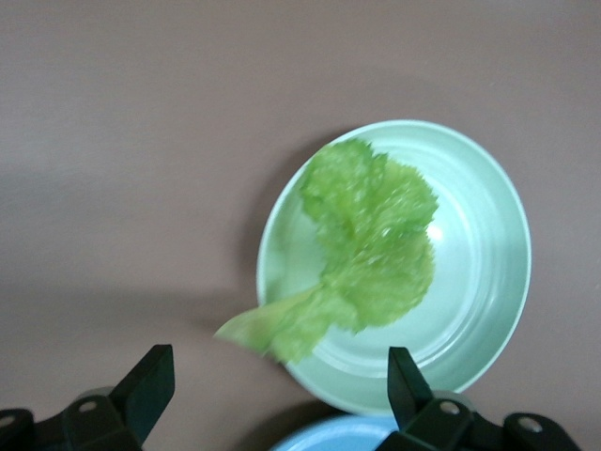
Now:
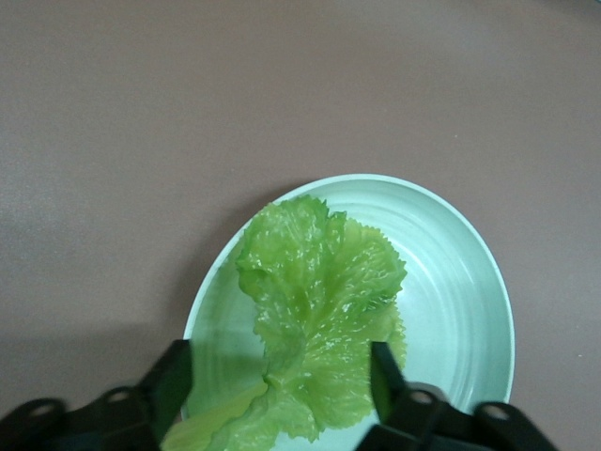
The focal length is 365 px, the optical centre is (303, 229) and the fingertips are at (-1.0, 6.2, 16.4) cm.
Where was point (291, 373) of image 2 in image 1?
[340, 279]
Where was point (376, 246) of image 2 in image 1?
[412, 182]
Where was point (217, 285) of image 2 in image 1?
[284, 209]
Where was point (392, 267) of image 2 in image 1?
[426, 200]
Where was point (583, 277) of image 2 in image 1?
out of view
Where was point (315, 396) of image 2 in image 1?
[358, 300]
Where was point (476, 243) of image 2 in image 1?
[502, 183]
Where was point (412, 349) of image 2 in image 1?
[440, 270]
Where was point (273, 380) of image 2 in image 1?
[327, 281]
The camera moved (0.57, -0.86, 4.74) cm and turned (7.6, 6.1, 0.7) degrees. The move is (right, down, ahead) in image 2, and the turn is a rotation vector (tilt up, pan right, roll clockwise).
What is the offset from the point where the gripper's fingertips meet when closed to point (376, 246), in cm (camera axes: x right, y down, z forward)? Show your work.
Match in image 1: (412, 182)
Lens distortion: small
With the camera's turn undone = (412, 182) rotated by (-7.6, -6.1, -0.7) degrees = (370, 230)
Shift in y = 230 − 246 = -16 px
Pixels from centre = 230 − 229 = 1 px
Depth = (focal length × move down − pixels from centre × move ahead) / shift = (365 × (-0.86) − 1 × 4.74) / (-16) = (-313.9 − 4.74) / (-16) = -318.64 / (-16) = 19.9 cm
Right of the camera = (x − centre x) × depth / focal length = (376 − 303) × 19.9 / 365 = 4.0 cm
Down from the camera = (y − centre y) × depth / focal length = (246 − 229) × 19.9 / 365 = 0.9 cm
Offset = (right, down, depth) − fingertips = (4.0, 0.9, 19.9) − (-1.0, 6.2, 16.4) = (5.0, -5.3, 3.5) cm
Between the fingers? no
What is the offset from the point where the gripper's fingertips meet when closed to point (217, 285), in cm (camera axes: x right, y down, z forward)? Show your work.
Match in image 1: (284, 209)
Lens distortion: small
With the camera's turn undone = (284, 209) rotated by (-7.6, -6.1, -0.7) degrees = (245, 258)
Shift in x = 245 − 217 = 28 px
Pixels from centre = 245 − 303 = -58 px
Depth = (focal length × move right − pixels from centre × move ahead) / shift = (365 × 0.57 − (-58) × 4.74) / 28 = (208.05 − (-274.92)) / 28 = 482.97 / 28 = 17.2 cm
Right of the camera = (x − centre x) × depth / focal length = (217 − 303) × 17.2 / 365 = -4.1 cm
Down from the camera = (y − centre y) × depth / focal length = (285 − 229) × 17.2 / 365 = 2.6 cm
Offset = (right, down, depth) − fingertips = (-4.1, 2.6, 17.2) − (-1.0, 6.2, 16.4) = (-3.1, -3.6, 0.8) cm
Between the fingers? no
